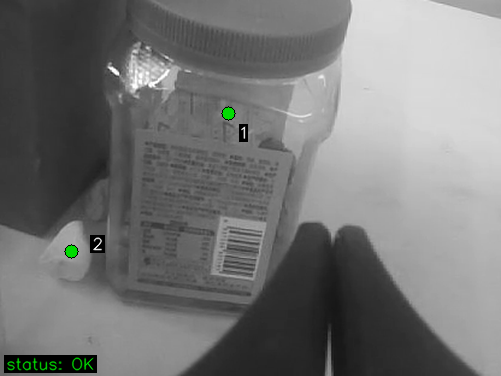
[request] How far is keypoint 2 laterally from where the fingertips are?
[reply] The side offset from the fingertips to keypoint 2 works out to 5 in to the left.
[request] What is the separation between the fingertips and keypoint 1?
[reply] The Euclidean distance from the gripper fingertips to keypoint 1 is 5 in.
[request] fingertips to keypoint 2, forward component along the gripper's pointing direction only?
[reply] In the gripper's forward direction, the gap from the tips to keypoint 2 measures 6 in.
